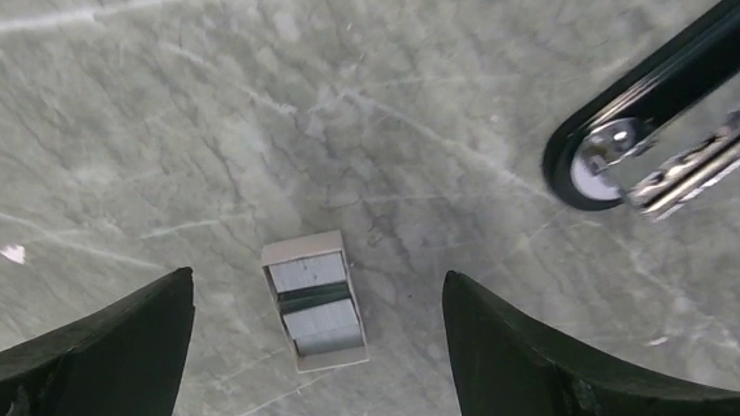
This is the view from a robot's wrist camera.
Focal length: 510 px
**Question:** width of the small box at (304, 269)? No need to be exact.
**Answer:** Around 3 centimeters across.

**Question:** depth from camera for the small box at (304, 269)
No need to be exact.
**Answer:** 18 centimeters.

